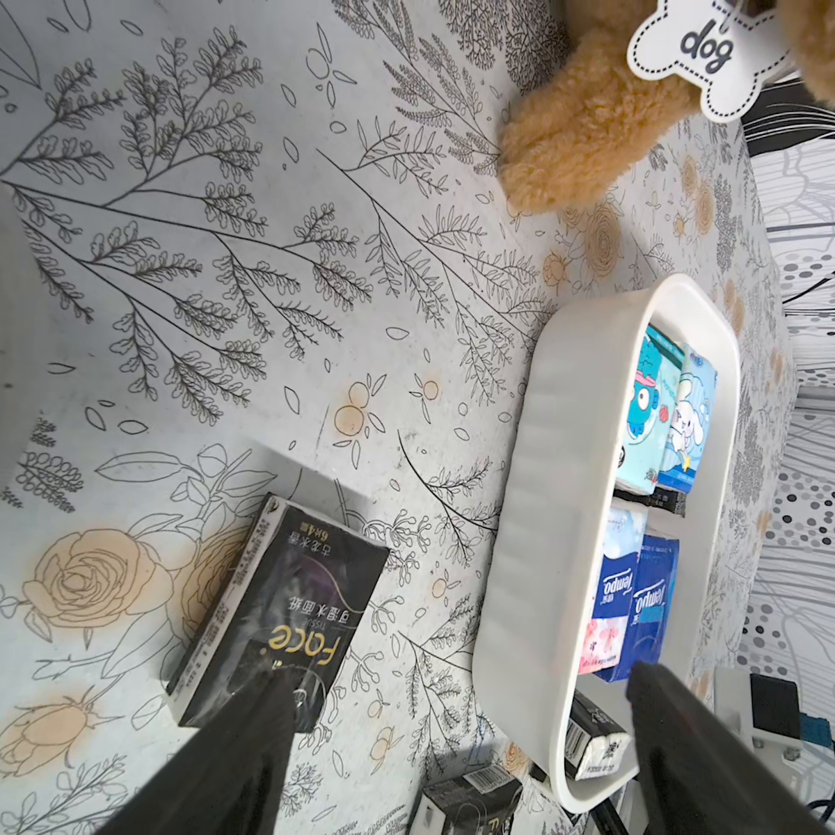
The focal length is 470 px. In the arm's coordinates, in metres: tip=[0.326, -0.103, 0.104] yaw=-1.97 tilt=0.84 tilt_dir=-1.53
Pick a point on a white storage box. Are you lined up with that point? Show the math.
White storage box: pixel (576, 407)
Going straight down, the gripper lands at: (286, 570)
Offset right in the picture ≈ 0.134 m
Offset up in the picture ≈ 0.037 m
Picture right, in the arm's axes = (cos(yaw), sin(yaw)) = (cos(-1.97), sin(-1.97)) = (-0.389, -0.921)
Picture up, in the arm's axes = (-sin(yaw), cos(yaw)) = (0.921, -0.389)
Move = offset right · picture right + offset up · picture up = 0.134 · (-0.389, -0.921) + 0.037 · (0.921, -0.389) = (-0.018, -0.138) m
Target = tip + move = (0.326, -0.103) + (-0.018, -0.138) = (0.308, -0.241) m
Distance to move = √((-0.018)² + (-0.138)²) = 0.139 m
Lined up (within 0.02 m)? 0.139 ≥ 0.02, so no
